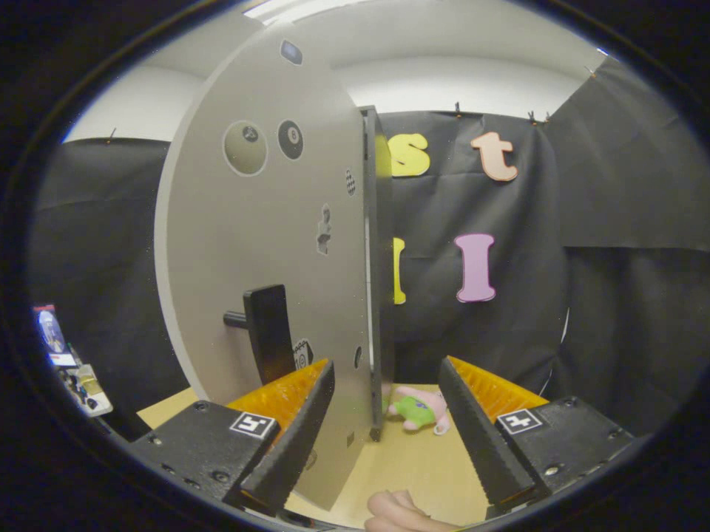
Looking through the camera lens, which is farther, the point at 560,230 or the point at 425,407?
the point at 560,230

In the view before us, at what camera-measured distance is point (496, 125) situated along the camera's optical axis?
791 millimetres

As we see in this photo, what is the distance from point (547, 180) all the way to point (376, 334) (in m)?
1.004

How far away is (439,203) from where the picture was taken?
93.5cm

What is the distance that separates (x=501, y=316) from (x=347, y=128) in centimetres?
95.3

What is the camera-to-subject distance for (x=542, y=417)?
0.184 feet

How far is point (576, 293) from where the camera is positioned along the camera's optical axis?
64.4 cm

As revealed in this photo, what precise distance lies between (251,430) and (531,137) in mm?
1299

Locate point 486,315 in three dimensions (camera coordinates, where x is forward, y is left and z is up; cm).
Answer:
(88.4, -54.3, -23.7)

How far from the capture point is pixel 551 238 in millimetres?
752

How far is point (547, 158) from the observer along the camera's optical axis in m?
0.697

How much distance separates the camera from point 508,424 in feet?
0.196

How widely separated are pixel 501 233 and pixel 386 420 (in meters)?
0.888

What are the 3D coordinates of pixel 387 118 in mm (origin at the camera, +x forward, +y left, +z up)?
(987, -136, 844)

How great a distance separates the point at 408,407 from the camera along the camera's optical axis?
1.797 ft

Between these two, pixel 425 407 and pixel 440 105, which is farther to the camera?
pixel 440 105

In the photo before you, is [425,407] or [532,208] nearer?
[425,407]
